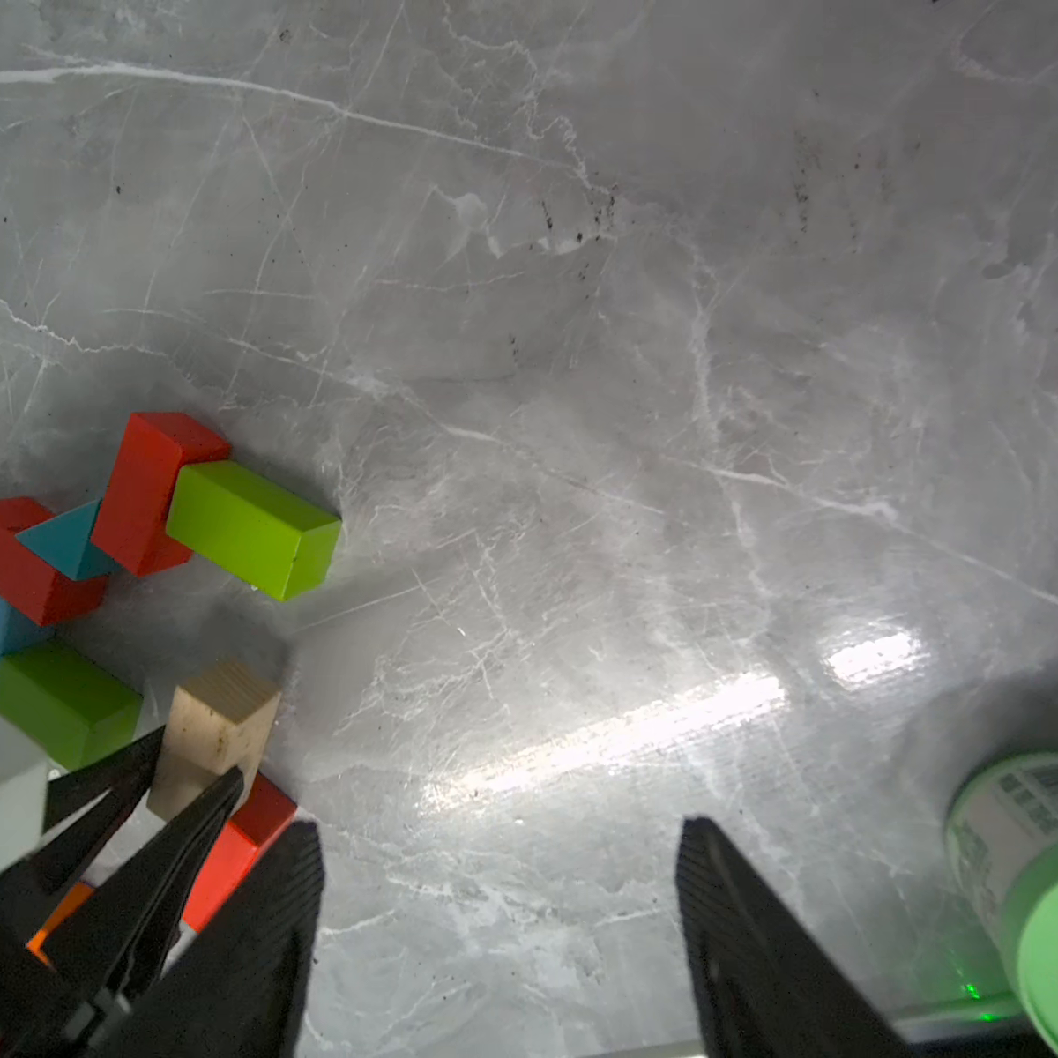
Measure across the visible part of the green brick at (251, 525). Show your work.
Actual span: about 3.7 cm
Edge pixels: (228, 569), (273, 484)
Apparent span = sqrt((273 - 228)^2 + (569 - 484)^2) = 96 px
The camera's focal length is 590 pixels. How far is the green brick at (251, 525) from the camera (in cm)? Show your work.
Depth = focal length * actual span / apparent span = 590 * 3.7 / 96 = 22.7 cm
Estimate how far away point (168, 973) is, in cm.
7.1
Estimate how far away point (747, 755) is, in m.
0.219
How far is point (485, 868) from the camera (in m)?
0.257
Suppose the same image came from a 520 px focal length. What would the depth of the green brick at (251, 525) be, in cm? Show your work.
Depth = focal length * actual span / apparent span = 520 * 3.7 / 96 = 20.0 cm
